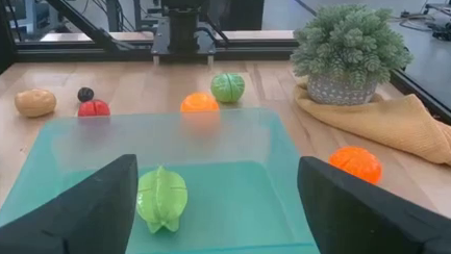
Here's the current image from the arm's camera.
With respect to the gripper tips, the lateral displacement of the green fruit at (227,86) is 5.2 centimetres right.
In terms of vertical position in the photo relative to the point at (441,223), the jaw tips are further up.
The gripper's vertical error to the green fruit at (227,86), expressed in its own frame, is 7.3 centimetres down.
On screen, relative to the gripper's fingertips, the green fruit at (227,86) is higher.
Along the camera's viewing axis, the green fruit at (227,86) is 50.8 centimetres out.
